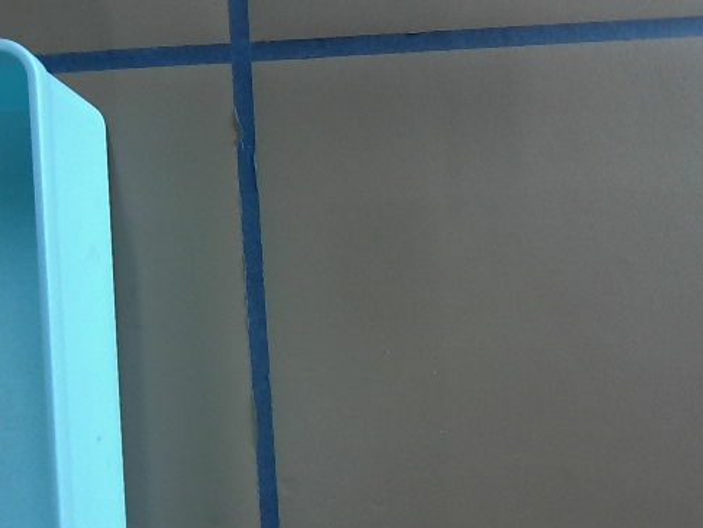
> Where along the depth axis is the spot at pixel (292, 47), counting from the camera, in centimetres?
Around 34 cm.
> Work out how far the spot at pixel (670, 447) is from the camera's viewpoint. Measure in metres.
Roughly 0.37 m.
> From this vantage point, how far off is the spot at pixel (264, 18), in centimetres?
34 cm or so.
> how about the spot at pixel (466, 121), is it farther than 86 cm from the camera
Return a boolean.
False
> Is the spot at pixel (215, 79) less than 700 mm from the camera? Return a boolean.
True
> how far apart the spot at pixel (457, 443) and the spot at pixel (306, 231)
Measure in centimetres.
Around 14 cm, point to point.
